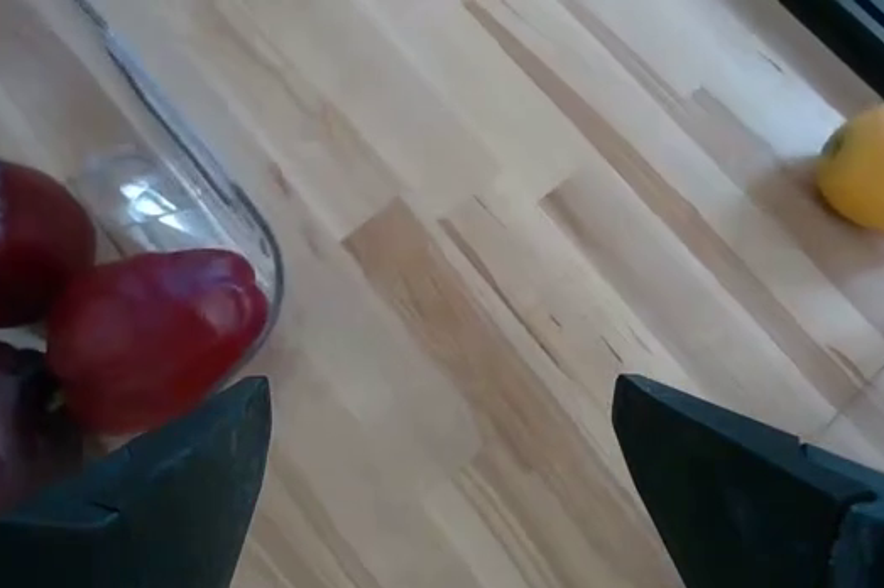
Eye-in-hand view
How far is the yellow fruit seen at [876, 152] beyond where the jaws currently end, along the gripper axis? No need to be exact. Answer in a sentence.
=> The approach-axis offset between the TCP and the yellow fruit seen at [876, 152] is 0.16 metres.
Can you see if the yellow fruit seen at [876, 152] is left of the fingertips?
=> no
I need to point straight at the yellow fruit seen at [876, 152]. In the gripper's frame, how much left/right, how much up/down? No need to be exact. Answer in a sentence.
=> Aligning the claw with the yellow fruit seen at [876, 152] in the end effector's frame takes 0.20 metres right and 0.04 metres up.
